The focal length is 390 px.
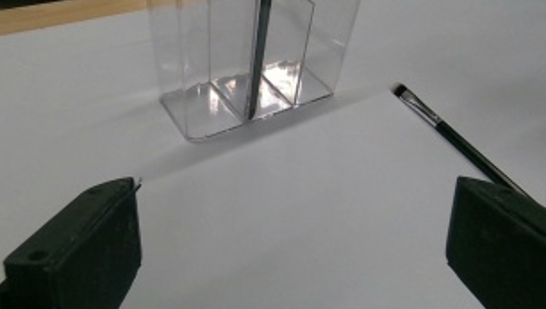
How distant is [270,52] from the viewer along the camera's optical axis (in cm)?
24.3

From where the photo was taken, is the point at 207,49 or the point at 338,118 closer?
the point at 207,49

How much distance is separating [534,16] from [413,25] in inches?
6.45

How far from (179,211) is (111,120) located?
95mm

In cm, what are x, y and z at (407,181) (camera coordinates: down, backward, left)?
(1.8, -25.5, -8.7)

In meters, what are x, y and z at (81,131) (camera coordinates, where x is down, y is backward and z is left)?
(-0.016, -0.255, 0.129)

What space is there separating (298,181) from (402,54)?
0.653ft

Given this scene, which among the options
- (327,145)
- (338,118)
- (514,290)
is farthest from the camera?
(338,118)

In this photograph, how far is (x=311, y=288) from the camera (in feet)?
0.635

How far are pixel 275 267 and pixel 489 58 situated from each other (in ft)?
1.036

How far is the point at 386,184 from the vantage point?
251mm

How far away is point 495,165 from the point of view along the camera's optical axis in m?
0.276

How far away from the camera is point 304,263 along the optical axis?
0.203 meters

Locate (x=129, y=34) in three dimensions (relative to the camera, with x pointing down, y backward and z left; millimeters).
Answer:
(-107, -347, 130)

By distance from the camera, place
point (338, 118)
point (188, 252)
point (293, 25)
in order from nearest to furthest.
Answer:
point (188, 252) → point (293, 25) → point (338, 118)

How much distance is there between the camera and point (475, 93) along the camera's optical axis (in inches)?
13.34

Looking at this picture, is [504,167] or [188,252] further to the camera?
[504,167]

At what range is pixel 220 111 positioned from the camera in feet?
0.829

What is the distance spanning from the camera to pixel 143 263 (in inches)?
7.56

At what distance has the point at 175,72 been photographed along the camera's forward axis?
0.750 ft

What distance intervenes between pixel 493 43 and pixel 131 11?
1.193 feet

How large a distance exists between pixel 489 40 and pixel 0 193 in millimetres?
451

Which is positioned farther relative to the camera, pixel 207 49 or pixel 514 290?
pixel 207 49
